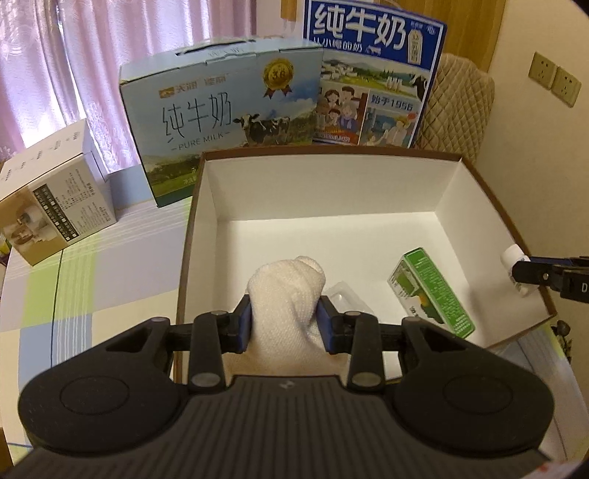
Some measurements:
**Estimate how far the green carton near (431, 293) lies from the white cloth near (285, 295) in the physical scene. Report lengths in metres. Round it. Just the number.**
0.19

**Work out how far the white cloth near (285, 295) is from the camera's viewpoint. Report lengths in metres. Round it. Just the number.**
0.13

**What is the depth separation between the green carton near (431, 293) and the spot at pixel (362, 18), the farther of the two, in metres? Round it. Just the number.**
0.06

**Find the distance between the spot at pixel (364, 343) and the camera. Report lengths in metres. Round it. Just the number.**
0.08

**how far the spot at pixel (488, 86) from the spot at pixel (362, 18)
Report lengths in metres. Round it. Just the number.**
0.55

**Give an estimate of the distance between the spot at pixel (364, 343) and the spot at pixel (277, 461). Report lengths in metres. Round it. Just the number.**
0.05

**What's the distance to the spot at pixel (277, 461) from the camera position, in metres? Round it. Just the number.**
0.04

